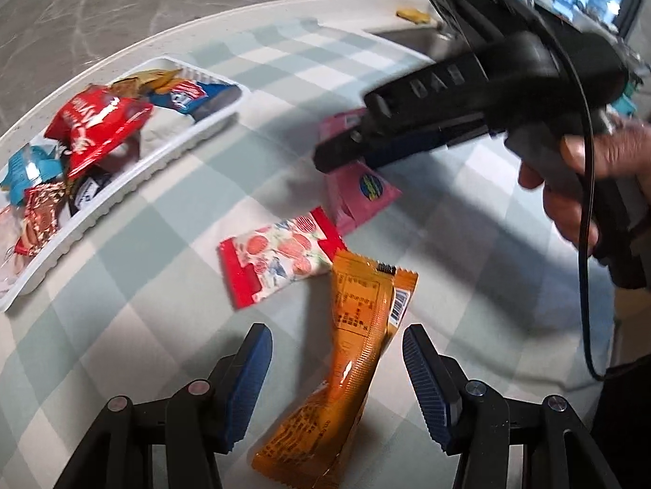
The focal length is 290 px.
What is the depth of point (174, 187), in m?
0.19
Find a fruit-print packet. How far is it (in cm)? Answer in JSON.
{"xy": [270, 257], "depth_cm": 15.5}
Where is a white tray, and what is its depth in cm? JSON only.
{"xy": [126, 182], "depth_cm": 15.5}
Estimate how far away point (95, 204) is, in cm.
14.1
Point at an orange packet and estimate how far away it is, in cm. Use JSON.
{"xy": [304, 456], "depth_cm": 10.6}
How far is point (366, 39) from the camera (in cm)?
38.7
